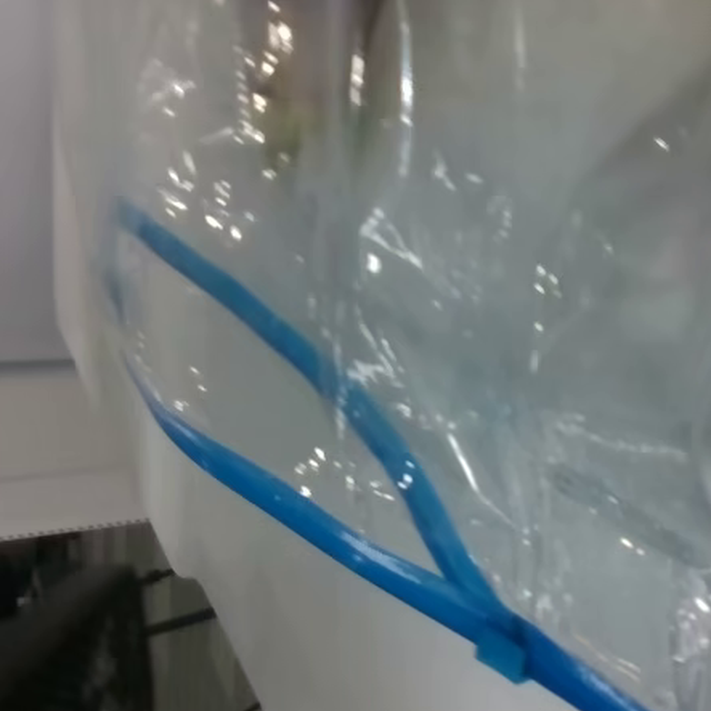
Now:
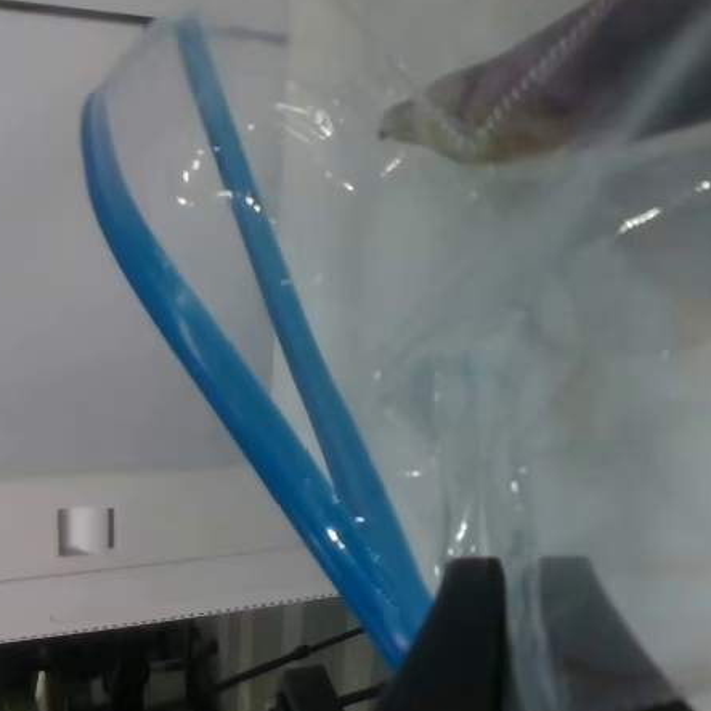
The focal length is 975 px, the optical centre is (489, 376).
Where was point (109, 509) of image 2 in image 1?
out of view
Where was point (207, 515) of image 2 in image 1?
[24, 433]
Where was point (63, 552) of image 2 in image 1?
out of view
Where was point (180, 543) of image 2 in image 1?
out of view
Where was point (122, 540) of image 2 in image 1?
out of view
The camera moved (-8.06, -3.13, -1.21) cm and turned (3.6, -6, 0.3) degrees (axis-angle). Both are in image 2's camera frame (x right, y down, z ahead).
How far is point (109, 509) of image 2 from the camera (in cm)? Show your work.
Same point in image 1: out of view, so can't triangulate
Depth ≈ 129.3 cm
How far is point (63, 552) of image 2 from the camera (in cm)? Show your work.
Same point in image 1: out of view, so can't triangulate
Depth ≈ 129.4 cm
